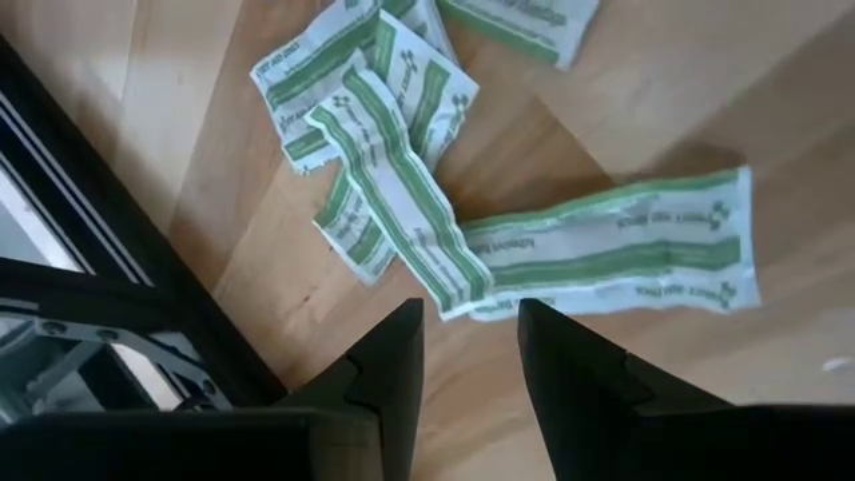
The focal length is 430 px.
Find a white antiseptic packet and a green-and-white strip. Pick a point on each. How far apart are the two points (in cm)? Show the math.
White antiseptic packet: at (541, 26), depth ≈ 10.6 cm
Green-and-white strip: at (357, 119), depth ≈ 14.3 cm
Gap in the image plane ≈ 5.4 cm
Depth gap = 14.3 - 10.6 = 3.7 cm
Straight-line distance = sqrt(gap in the image plane^2 + depth gap^2) = sqrt(5.4^2 + 3.7^2) = 6.5 cm
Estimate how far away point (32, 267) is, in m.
0.205
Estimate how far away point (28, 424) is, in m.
0.034
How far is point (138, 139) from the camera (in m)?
0.219
